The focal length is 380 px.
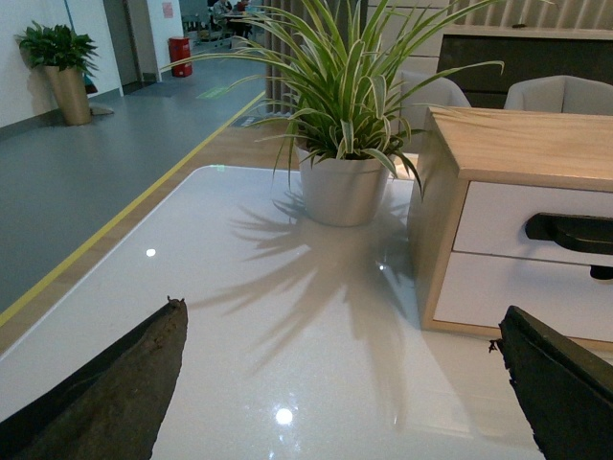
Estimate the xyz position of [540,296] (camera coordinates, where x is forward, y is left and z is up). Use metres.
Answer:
(0.419, -0.259, -0.067)

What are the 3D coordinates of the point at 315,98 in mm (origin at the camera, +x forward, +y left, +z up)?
(592, -15, 213)

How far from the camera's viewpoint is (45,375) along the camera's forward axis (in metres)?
0.407

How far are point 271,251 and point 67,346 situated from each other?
303 mm

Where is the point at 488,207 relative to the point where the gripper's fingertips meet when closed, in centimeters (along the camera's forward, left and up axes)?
(26.9, -16.8, 4.9)

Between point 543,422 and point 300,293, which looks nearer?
point 543,422

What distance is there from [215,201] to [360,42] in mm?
425

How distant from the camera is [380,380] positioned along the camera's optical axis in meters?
0.411

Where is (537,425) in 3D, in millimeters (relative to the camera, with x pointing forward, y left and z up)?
(86, -53, -43)

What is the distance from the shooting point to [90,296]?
1.693 ft

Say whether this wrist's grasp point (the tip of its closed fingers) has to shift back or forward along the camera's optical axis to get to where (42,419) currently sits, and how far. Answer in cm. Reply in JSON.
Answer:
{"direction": "back", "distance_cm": 4.1}

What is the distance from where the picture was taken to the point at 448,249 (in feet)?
1.323

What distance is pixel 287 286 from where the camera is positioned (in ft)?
1.794

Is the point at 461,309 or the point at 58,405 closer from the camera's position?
the point at 58,405

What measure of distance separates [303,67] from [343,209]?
0.777 ft

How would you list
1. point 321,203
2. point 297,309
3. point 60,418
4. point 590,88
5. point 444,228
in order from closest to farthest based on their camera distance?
1. point 60,418
2. point 444,228
3. point 297,309
4. point 321,203
5. point 590,88

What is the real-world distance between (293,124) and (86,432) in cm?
60.9

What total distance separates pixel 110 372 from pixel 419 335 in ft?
1.457

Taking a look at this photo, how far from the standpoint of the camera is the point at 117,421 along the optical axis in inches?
2.77

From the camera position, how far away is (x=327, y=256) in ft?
2.014

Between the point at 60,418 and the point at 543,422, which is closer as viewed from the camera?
the point at 60,418

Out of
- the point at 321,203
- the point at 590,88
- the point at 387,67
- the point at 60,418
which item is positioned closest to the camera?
the point at 60,418

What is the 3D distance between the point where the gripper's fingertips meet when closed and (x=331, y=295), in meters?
0.434

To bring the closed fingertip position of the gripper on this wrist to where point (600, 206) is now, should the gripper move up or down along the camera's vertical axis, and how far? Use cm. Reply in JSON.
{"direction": "up", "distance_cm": 4.9}

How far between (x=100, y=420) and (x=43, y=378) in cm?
43.4

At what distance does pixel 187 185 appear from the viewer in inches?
32.47

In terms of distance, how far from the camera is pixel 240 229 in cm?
67.7
